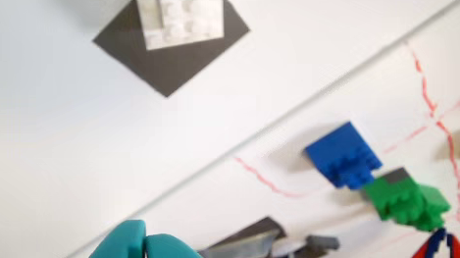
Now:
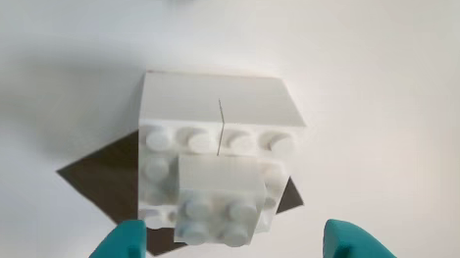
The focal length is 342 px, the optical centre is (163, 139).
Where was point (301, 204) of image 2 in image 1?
[249, 30]
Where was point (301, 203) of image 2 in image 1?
[249, 29]
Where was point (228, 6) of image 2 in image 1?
out of view
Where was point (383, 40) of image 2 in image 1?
out of view
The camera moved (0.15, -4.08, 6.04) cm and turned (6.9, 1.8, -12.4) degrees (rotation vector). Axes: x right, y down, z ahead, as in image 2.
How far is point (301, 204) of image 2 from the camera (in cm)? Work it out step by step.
In image 1: (249, 30)
Lens distortion: small
Without the rotation = (249, 30) rotated by (-6.9, -1.8, 12.4) degrees = (252, 93)
Parallax in y = 93 − 204 = -111 px
Pixels from centre = 93 − 139 = -46 px
Depth = (focal length × move down − pixels from centre × move ahead) ÷ parallax = (342 × (-4.08) − (-46) × 6.04) ÷ (-111) = (-1395.36 − (-277.84)) ÷ (-111) = -1117.52 ÷ (-111) = 10.1 cm
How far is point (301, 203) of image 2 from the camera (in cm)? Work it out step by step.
In image 1: (249, 29)
Lens distortion: small
Without the rotation = (249, 29) rotated by (-6.9, -1.8, 12.4) degrees = (252, 92)
Parallax in y = 92 − 203 = -111 px
Pixels from centre = 92 − 139 = -47 px
Depth = (focal length × move down − pixels from centre × move ahead) ÷ parallax = (342 × (-4.08) − (-47) × 6.04) ÷ (-111) = (-1395.36 − (-283.88)) ÷ (-111) = -1111.48 ÷ (-111) = 10.0 cm
